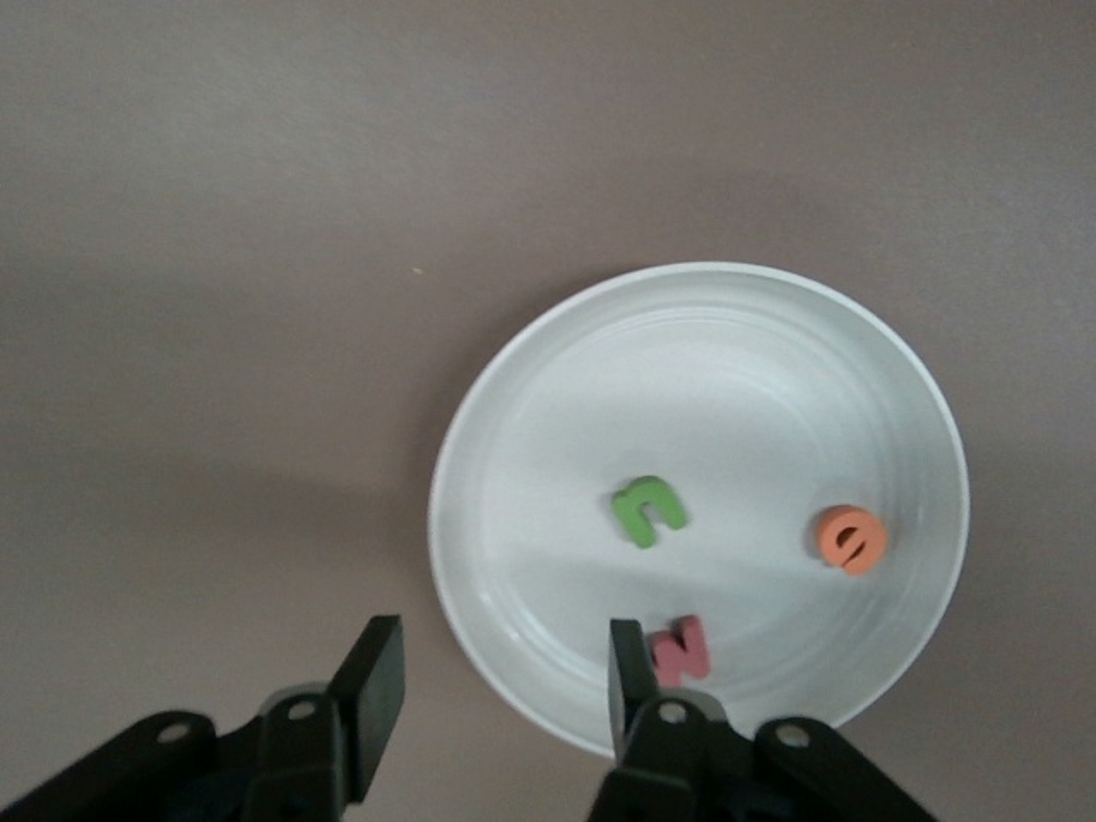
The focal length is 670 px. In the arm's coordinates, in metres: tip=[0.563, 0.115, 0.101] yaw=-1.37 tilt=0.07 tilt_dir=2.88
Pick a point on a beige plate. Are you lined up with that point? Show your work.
Beige plate: pixel (685, 379)
Spot straight below the gripper: (530, 519)
Offset right in the image ≈ 0.060 m
Offset up in the image ≈ 0.056 m
Image right, in the arm's axes = (cos(yaw), sin(yaw)) = (cos(-1.37), sin(-1.37)) = (0.199, -0.980)
Image up, in the arm's axes = (-sin(yaw), cos(yaw)) = (0.980, 0.199)
Move = offset right * image right + offset up * image up = 0.060 * (0.199, -0.980) + 0.056 * (0.980, 0.199) = (0.067, -0.048) m
Target = tip + move = (0.563, 0.115) + (0.067, -0.048) = (0.630, 0.067) m
Length of the move = sqrt(0.067^2 + (-0.048)^2) = 0.082 m
Lined up (within 0.02 m)? 0.082 >= 0.02, so no
